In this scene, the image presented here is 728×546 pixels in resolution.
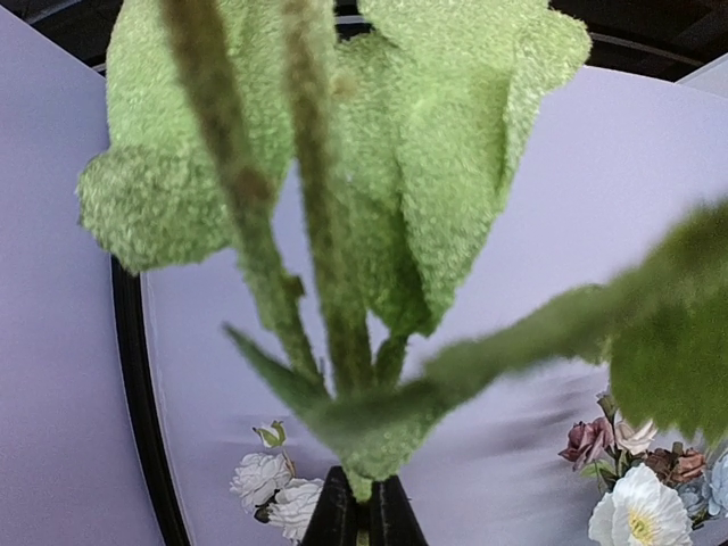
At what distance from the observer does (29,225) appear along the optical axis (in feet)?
0.977

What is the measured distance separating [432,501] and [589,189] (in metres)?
0.472

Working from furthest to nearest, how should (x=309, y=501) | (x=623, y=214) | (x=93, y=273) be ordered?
(x=623, y=214) > (x=93, y=273) > (x=309, y=501)

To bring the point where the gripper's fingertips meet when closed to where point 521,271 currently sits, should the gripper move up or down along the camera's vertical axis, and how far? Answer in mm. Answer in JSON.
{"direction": "up", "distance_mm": 58}

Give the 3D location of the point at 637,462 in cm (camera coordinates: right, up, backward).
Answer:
(28.4, -18.9, -28.8)

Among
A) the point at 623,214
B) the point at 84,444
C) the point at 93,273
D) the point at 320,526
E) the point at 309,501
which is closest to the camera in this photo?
the point at 320,526

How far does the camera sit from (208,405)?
0.475 m

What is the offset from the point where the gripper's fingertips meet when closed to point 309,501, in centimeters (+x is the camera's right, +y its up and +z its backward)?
(-4.1, -14.3, -20.7)

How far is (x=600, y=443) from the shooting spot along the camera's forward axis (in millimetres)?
303

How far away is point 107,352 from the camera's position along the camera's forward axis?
1.400ft

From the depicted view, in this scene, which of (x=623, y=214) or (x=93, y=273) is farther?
(x=623, y=214)

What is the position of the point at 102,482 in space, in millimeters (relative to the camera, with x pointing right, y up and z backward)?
(-310, -257, -364)

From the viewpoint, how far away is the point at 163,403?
0.478 m

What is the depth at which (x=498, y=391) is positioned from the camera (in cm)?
45.7

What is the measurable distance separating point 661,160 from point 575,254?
0.229 metres

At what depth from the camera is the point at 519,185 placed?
452mm

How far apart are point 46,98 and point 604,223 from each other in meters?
0.704

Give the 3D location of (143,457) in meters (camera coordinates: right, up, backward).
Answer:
(-0.295, -0.257, -0.451)

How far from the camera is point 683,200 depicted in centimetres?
44.5

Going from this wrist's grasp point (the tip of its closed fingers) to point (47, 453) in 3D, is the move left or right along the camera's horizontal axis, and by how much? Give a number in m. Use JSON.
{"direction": "left", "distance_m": 0.318}

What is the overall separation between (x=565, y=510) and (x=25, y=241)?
776 millimetres

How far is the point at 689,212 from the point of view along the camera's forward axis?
445 millimetres

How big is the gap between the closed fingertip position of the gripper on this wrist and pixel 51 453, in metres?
0.397

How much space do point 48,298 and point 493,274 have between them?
0.510 meters

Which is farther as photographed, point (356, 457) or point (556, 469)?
point (556, 469)

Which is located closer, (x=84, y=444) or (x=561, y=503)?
(x=84, y=444)

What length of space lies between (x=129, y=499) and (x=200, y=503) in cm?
11.4
